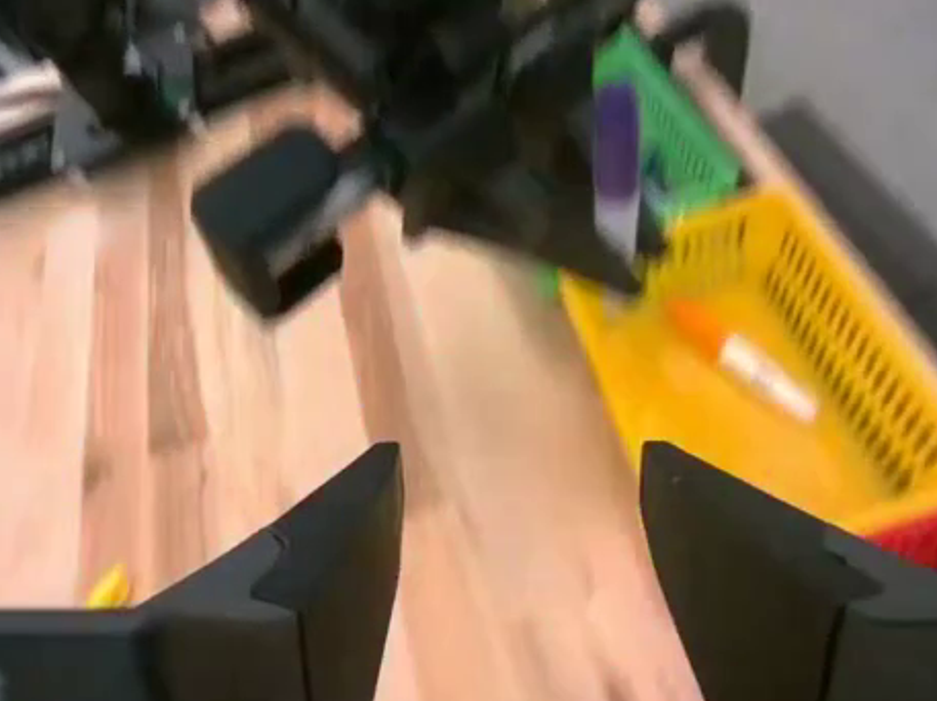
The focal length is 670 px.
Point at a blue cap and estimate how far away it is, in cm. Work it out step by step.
Location: (616, 124)
Endpoints: (616, 85), (616, 197)
Size in the image = 197 − 85 = 112 px
Actual size ≈ 3.4 cm
Depth = focal length × actual size ÷ size in the image = 670 × 3.4 ÷ 112 = 20.3 cm
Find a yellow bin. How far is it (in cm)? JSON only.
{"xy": [894, 458], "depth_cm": 27.4}
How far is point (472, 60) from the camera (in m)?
0.194
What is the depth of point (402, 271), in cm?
41.1
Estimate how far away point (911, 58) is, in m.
1.441
